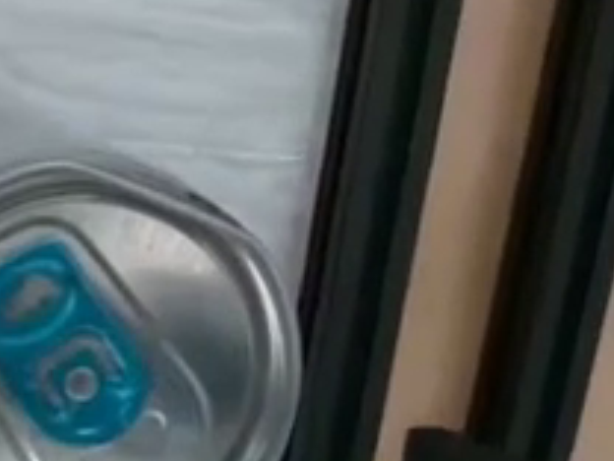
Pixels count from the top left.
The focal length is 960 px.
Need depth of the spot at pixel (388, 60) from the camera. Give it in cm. The depth is 25.4 centimetres.
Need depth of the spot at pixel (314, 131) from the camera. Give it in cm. The depth is 25.9 centimetres.
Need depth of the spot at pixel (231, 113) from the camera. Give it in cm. The depth is 25.0 centimetres.
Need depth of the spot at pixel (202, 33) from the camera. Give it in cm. The depth is 24.5 centimetres.
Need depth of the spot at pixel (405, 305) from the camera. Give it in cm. The depth is 26.6 centimetres.
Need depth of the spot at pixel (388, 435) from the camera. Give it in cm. The depth is 26.8 centimetres.
